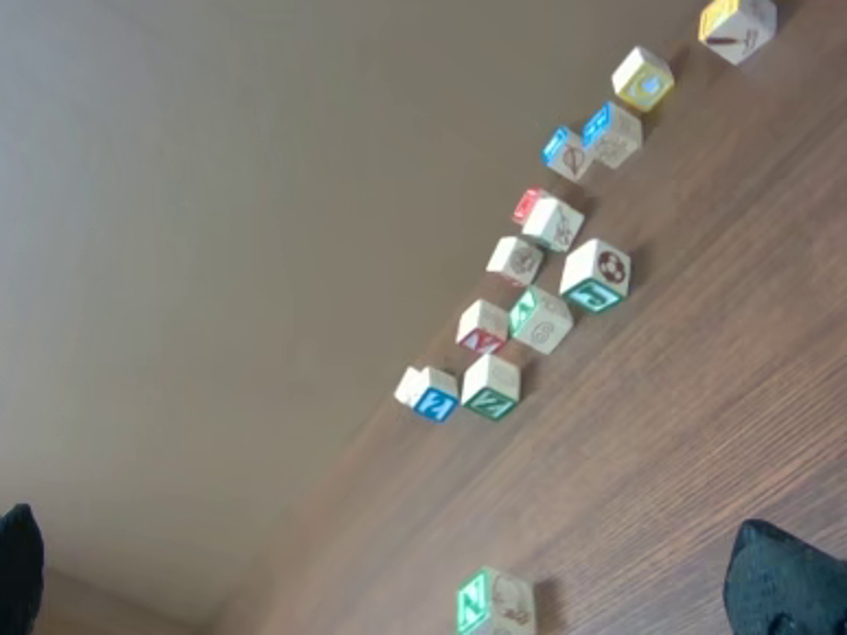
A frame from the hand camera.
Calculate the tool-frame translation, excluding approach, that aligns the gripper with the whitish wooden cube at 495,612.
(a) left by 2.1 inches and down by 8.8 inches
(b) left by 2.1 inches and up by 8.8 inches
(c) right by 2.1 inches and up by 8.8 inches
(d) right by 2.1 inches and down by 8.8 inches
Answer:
(d)
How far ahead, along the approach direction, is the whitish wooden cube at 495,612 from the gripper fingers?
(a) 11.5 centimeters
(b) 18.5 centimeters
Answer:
(b)
